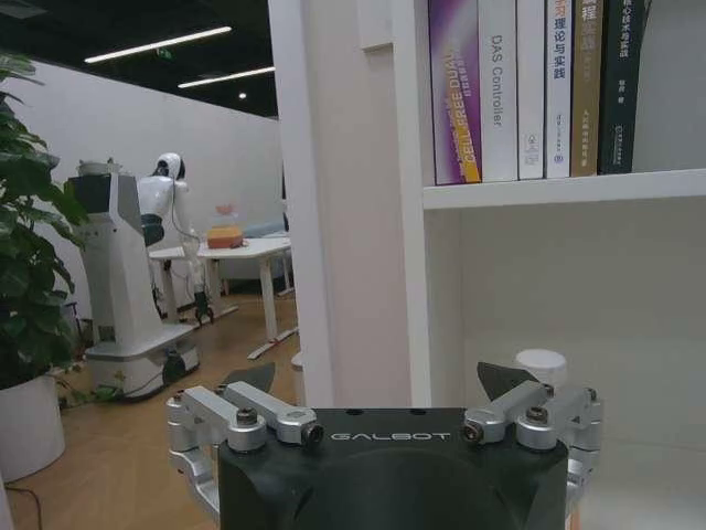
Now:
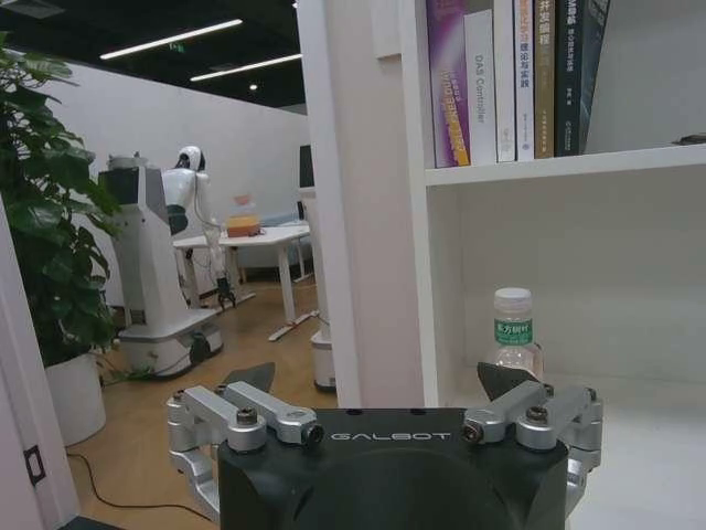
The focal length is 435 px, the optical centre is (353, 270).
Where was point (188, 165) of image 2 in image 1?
[166, 172]
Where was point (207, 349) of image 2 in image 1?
[182, 368]
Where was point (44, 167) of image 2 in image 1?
[1, 171]
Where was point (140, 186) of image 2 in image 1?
[112, 193]
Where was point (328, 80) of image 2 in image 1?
[303, 74]
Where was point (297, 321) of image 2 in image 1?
[279, 338]
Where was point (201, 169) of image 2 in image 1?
[180, 177]
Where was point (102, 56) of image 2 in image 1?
[86, 60]
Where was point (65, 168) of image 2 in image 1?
[23, 173]
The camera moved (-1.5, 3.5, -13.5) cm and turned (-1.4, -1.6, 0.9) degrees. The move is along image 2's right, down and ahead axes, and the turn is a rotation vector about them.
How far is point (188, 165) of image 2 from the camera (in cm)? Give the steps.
In image 1: (166, 172)
Lens distortion: small
Corrected for the turn = (166, 172) rotated by (1.4, 1.6, -0.9) degrees = (178, 165)
Shift in x = 178 - 188 = -10 px
Pixels from centre = 178 - 353 = -175 px
Depth = (focal length * move right - pixels from centre * move ahead) / shift = (435 * (-1.5) - (-175) * (-13.5)) / (-10) = (-652.5 - 2362.5) / (-10) = -3015 / (-10) = 301.5 cm
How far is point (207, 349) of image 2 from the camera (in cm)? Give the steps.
In image 1: (182, 368)
Lens distortion: small
Corrected for the turn = (182, 368) rotated by (1.4, 1.6, -0.9) degrees = (198, 358)
Shift in x = 198 - 207 = -9 px, too small to triangulate
Depth: about 288.7 cm
